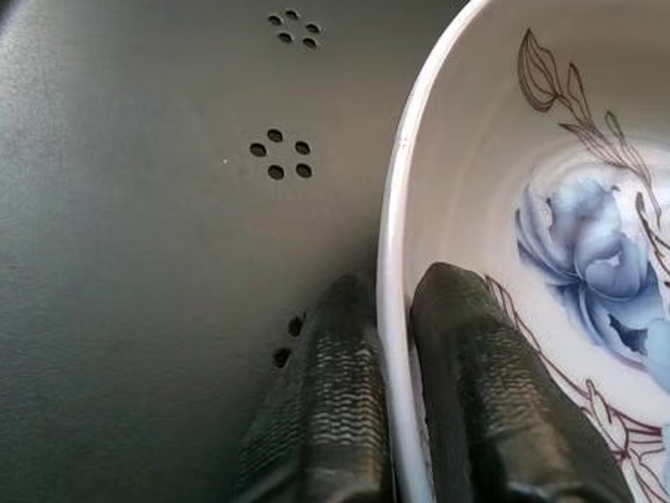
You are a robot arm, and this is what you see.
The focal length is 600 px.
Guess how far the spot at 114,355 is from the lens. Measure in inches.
4.1 in or so.
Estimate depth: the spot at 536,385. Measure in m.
Its depth is about 0.065 m.
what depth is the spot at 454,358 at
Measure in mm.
I'd estimate 70 mm.
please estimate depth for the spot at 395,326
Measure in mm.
The spot at 395,326 sits about 76 mm away.
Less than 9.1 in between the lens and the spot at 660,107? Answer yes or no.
Yes.
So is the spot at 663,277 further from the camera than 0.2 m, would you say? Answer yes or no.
No.
